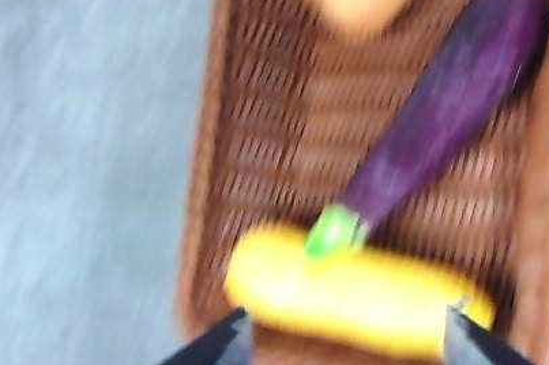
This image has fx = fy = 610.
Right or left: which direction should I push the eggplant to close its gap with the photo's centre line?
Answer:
left
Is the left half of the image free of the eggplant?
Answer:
yes
